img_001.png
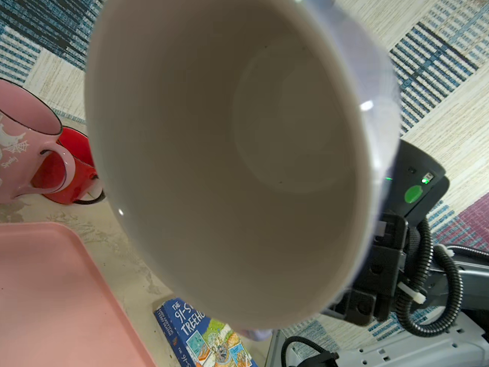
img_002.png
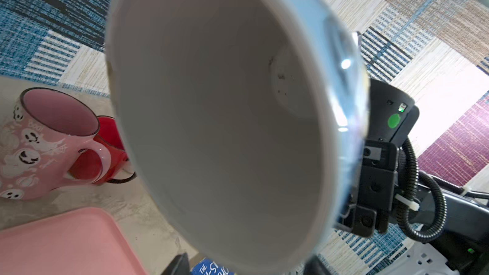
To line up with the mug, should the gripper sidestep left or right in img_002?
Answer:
left
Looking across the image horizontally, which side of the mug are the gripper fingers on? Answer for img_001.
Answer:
right
